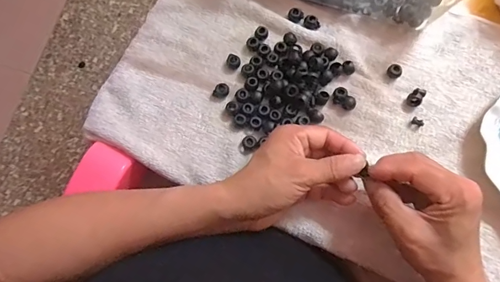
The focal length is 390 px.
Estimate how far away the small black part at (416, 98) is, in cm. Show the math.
Opposite edges: (420, 88), (410, 106)
Actual size ≈ 2.2 cm
Size in pixels = √((420 - 410)² + (106 - 88)²) = 21 px
Depth = focal length × actual size / size in pixels = 390 × 2.2 / 21 = 40.9 cm
